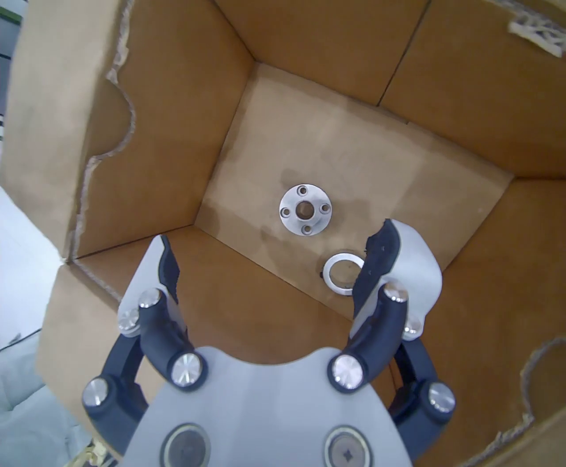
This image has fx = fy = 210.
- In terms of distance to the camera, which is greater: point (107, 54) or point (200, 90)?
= point (200, 90)
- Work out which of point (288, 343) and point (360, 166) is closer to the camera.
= point (288, 343)
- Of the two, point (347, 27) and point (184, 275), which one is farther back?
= point (184, 275)
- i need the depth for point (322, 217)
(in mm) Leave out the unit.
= 222
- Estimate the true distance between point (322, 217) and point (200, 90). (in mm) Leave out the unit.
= 167
